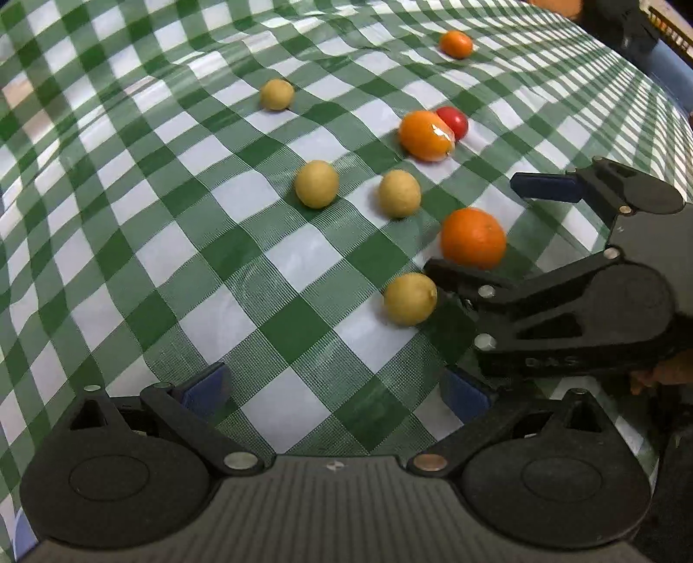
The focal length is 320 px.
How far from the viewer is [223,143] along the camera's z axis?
0.207 metres

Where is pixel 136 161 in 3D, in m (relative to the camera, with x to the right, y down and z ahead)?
(-0.157, -0.099, 0.201)

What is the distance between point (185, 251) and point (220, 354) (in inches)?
2.56

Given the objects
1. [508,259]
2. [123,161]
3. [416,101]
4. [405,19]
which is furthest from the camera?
[405,19]

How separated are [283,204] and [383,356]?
105 millimetres

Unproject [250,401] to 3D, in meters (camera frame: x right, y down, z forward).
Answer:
(-0.041, 0.054, 0.143)

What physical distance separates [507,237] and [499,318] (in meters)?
0.091

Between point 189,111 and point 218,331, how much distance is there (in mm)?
199

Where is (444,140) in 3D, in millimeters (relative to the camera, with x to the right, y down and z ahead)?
(73, -101, 194)

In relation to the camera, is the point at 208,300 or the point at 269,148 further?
the point at 269,148

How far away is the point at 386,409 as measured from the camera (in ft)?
0.471

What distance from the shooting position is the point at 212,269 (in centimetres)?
16.8

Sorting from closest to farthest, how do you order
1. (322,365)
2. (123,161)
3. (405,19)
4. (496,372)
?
(496,372) < (322,365) < (123,161) < (405,19)

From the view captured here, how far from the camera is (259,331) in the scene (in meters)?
0.157

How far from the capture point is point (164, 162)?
200 mm

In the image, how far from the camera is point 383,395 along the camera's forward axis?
146 mm

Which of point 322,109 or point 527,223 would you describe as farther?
point 322,109

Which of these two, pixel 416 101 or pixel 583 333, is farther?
pixel 416 101

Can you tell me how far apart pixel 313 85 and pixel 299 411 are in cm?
24.8

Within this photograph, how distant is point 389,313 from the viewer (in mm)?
159

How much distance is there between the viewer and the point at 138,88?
23.2cm

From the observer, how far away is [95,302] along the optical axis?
0.514 feet
